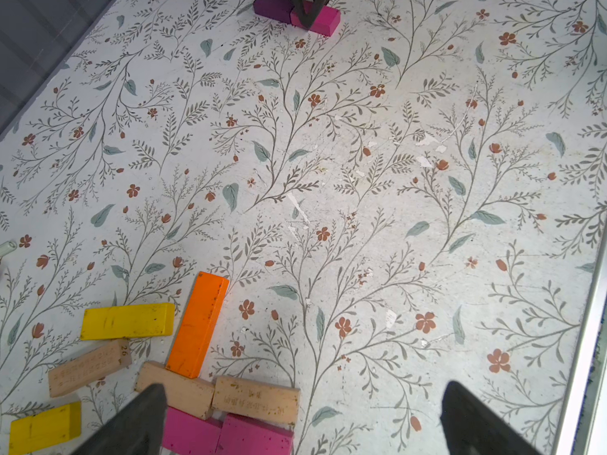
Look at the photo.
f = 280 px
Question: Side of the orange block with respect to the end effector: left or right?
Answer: left

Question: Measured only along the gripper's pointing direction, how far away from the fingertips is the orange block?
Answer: roughly 13.6 centimeters

